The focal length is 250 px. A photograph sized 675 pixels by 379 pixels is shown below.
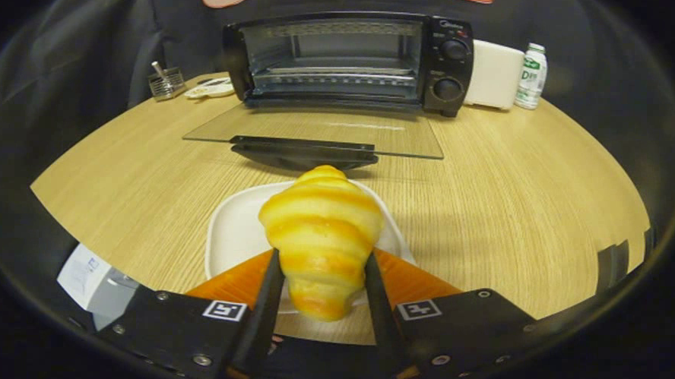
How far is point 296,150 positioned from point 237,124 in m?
0.190

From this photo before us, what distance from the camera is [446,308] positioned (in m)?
0.073

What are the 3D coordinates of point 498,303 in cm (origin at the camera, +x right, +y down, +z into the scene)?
(6.1, 5.1, 6.9)

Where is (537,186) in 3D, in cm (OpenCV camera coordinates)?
(23.7, 0.3, 22.3)

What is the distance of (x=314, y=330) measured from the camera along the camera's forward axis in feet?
0.453

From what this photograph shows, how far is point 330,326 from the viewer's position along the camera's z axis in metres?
0.140

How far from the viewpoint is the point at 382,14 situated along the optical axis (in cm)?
23.8

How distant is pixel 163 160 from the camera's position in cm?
30.0

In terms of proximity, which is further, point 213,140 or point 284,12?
point 284,12

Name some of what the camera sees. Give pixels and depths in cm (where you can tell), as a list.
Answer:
- black toaster oven [348, 64]
- pale wooden worktop [517, 188]: 22.4 cm
- glossy yellow croissant-shaped food [323, 228]: 12.6 cm
- white square plate [230, 228]: 19.5 cm

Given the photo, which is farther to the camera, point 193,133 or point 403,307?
point 193,133

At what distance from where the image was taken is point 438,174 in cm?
25.0

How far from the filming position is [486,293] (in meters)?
0.078

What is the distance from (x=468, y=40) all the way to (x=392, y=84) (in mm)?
151

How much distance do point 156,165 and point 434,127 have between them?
0.409 metres

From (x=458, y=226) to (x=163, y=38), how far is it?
4.347 ft

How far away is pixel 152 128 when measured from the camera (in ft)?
1.306
